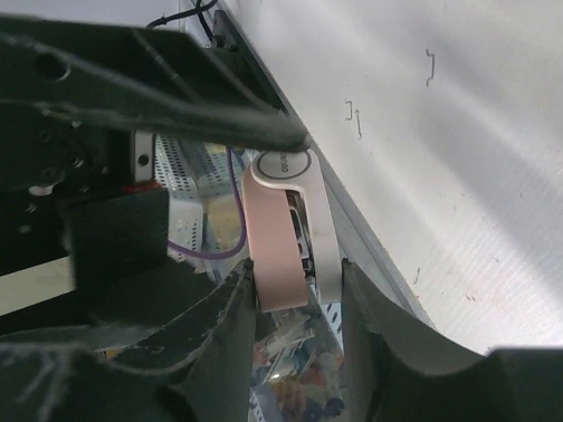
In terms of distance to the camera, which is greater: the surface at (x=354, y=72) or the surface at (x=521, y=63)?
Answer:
the surface at (x=354, y=72)
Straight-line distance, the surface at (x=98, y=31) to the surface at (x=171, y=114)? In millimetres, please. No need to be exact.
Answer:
Estimated: 47 millimeters.
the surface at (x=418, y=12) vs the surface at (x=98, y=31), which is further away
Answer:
The surface at (x=418, y=12) is deeper.
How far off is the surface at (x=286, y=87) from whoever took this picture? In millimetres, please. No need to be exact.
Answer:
The surface at (x=286, y=87) sits about 401 millimeters away.
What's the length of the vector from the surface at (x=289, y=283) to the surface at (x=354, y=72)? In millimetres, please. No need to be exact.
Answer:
Roughly 209 millimeters.
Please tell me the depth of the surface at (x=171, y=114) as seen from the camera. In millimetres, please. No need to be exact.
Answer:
About 141 millimeters.
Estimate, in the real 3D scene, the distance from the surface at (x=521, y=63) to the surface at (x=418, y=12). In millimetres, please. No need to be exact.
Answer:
Just about 74 millimeters.
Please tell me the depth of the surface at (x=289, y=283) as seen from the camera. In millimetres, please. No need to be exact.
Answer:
The depth is 133 millimeters.
